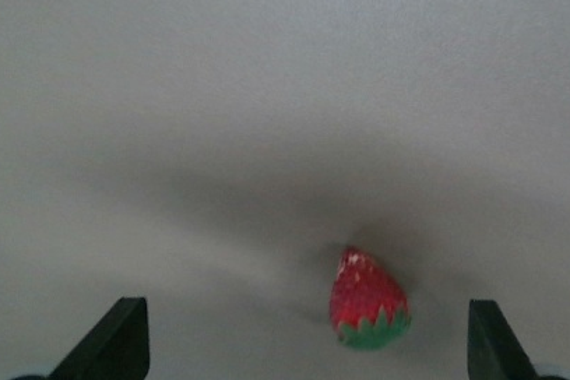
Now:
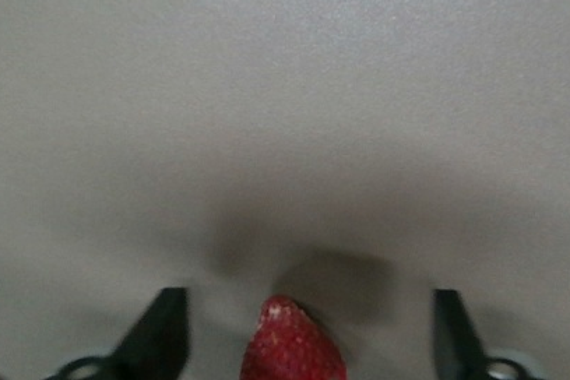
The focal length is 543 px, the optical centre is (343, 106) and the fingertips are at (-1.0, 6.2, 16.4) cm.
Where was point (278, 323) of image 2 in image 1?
[357, 267]
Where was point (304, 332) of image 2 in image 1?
[377, 273]
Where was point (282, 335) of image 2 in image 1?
[362, 275]
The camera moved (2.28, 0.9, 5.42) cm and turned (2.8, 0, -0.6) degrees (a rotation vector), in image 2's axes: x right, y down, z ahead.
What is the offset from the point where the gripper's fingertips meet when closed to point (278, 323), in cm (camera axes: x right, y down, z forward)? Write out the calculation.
Match in image 1: (357, 267)
Lens distortion: small
Corrected for the turn = (357, 267) rotated by (-2.8, 0, 0.6) degrees = (355, 296)
Parallax in x = 355 - 278 = 77 px
Pixels from centre = 355 - 343 = 12 px
Depth = (focal length * move right - pixels from centre * move ahead) / parallax = (543 * 2.28 - 12 * 5.42) / 77 = (1238.04 - 65.04) / 77 = 1173 / 77 = 15.2 cm
Right of the camera = (x - centre x) * depth / focal length = (278 - 343) * 15.2 / 543 = -1.8 cm
Down from the camera = (y - centre y) * depth / focal length = (323 - 106) * 15.2 / 543 = 6.1 cm
From the fingertips = (right, down, depth) - fingertips = (-1.8, 6.1, 15.2) - (-1.0, 6.2, 16.4) = (-0.8, -0.1, -1.2) cm
Between the fingers? yes
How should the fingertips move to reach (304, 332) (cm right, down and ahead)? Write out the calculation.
Match in image 1: (377, 273)
Lens distortion: small
Corrected for the turn = (377, 273) rotated by (-2.8, 0, 0.6) degrees = (376, 303)
Parallax in x = 376 - 304 = 72 px
Pixels from centre = 376 - 343 = 33 px
Depth = (focal length * move right - pixels from centre * move ahead) / parallax = (543 * 2.28 - 33 * 5.42) / 72 = (1238.04 - 178.86) / 72 = 1059.18 / 72 = 14.7 cm
Right of the camera = (x - centre x) * depth / focal length = (304 - 343) * 14.7 / 543 = -1.1 cm
Down from the camera = (y - centre y) * depth / focal length = (332 - 106) * 14.7 / 543 = 6.1 cm
From the fingertips = (right, down, depth) - fingertips = (-1.1, 6.1, 14.7) - (-1.0, 6.2, 16.4) = (-0.1, -0.1, -1.7) cm
Between the fingers? yes
